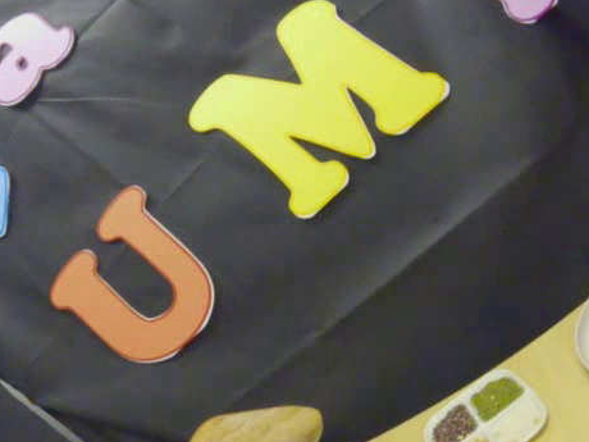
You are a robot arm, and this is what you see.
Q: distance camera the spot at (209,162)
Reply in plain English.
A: 0.689 meters or so.
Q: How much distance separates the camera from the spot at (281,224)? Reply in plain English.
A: 0.683 meters or so.
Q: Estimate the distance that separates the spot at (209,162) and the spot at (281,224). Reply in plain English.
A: About 0.170 meters.
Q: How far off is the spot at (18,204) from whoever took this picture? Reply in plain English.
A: Estimated at 0.720 meters.
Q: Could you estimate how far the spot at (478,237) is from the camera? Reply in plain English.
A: About 0.642 meters from the camera.
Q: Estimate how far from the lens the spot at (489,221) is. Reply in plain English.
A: 0.635 meters.
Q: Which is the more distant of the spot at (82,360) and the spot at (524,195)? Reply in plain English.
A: Looks like the spot at (82,360).
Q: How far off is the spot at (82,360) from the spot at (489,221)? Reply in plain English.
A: My estimate is 0.841 meters.
